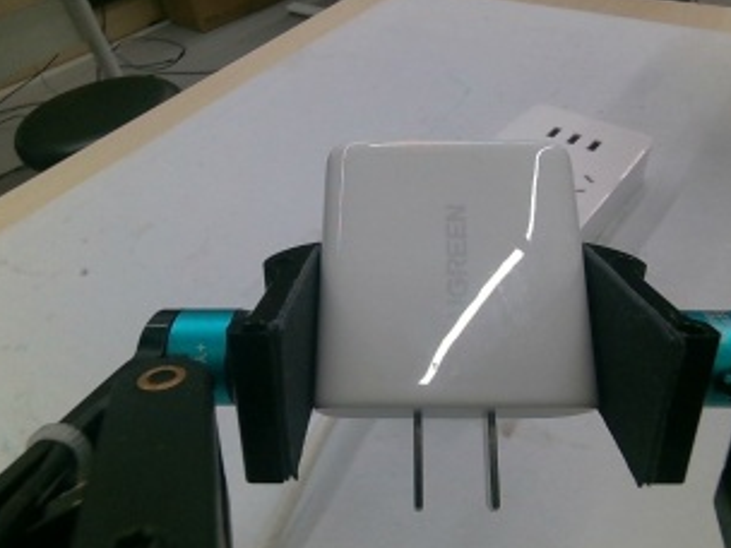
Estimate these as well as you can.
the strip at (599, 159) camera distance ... 0.311 m
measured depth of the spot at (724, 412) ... 0.220 m
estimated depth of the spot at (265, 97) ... 0.481 m
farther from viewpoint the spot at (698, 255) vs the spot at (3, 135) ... the spot at (3, 135)
